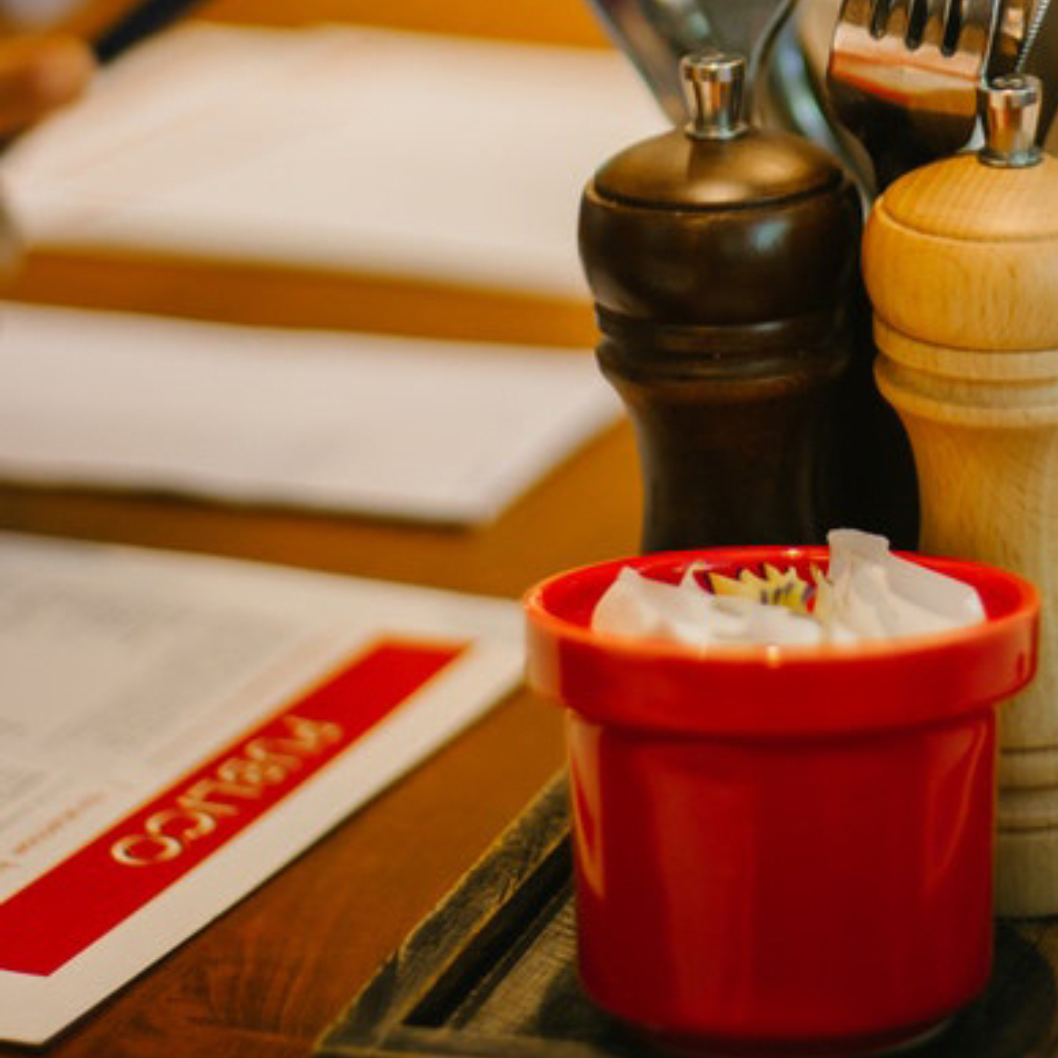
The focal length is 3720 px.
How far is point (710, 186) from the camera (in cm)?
74.0
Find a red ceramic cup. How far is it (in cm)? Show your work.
Location: (783, 816)
Endpoints: (614, 565), (925, 1029)
Size in pixels = sqrt((925 - 614)**2 + (1029 - 565)**2) = 559 px
Actual size ~ 10.3 cm
Distance from the camera = focal length * actual size / size in pixels = 3720 * 10.3 / 559 = 68.5 cm
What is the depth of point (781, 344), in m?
0.75
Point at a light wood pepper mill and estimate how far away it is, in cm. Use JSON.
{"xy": [1026, 462], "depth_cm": 73.4}
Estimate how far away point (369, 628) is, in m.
0.94
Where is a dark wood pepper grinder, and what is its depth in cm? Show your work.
Location: (726, 317)
Endpoints: (710, 55), (732, 541)
Size in pixels = sqrt((732 - 710)**2 + (541 - 55)**2) = 486 px
Actual size ~ 9.8 cm
Distance from the camera = focal length * actual size / size in pixels = 3720 * 9.8 / 486 = 75.0 cm
